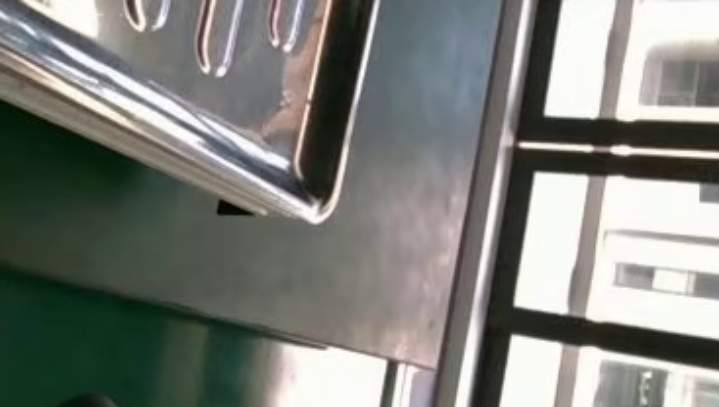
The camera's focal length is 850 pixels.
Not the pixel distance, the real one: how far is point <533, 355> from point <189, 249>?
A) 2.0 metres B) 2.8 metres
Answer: A
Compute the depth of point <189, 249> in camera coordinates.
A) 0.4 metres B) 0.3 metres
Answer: A
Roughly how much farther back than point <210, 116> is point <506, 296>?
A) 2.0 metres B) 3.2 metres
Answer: A
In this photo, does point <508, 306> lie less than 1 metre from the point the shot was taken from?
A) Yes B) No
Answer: B
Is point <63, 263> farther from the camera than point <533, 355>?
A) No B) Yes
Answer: A
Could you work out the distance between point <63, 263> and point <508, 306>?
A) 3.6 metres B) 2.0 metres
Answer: B
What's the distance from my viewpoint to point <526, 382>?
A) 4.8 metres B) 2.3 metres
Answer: B
